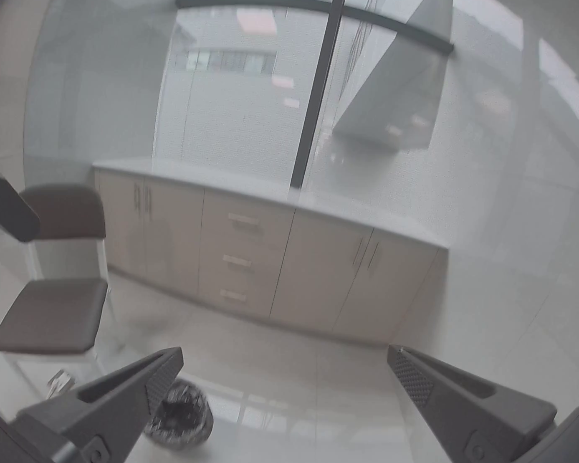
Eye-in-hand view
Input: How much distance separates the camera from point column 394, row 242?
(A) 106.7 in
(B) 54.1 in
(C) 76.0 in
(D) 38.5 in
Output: (D) 38.5 in
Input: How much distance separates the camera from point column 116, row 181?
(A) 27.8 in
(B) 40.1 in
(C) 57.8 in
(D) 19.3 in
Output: (B) 40.1 in
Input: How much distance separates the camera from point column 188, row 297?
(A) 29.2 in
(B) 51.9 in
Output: (B) 51.9 in
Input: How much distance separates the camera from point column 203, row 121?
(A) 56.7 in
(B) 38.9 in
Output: (A) 56.7 in
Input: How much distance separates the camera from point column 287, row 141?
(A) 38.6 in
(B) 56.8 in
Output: (B) 56.8 in
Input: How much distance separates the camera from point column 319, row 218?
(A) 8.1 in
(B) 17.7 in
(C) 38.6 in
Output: (C) 38.6 in
